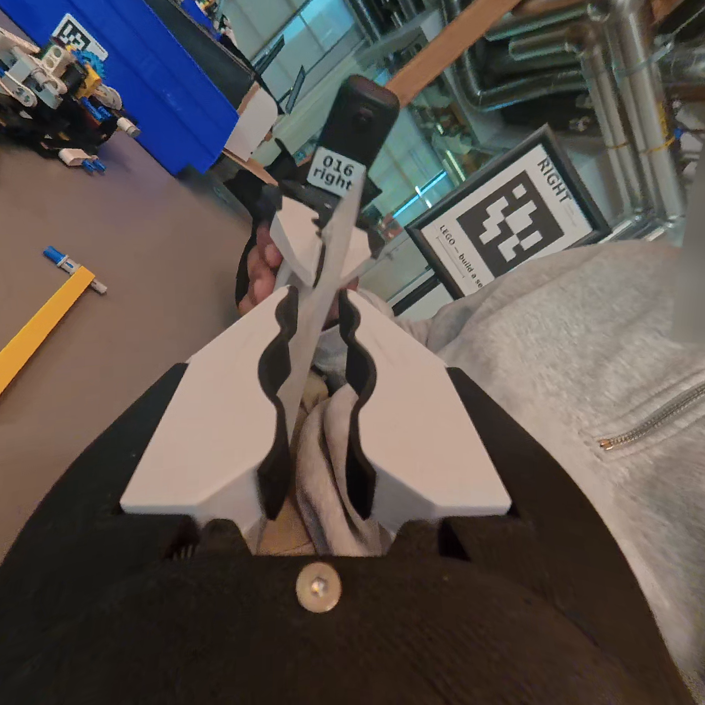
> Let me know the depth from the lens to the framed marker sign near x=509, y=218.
29.8 inches.
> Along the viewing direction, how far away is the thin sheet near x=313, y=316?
6.5 inches.
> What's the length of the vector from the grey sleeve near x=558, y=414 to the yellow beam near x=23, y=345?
11.5 inches.
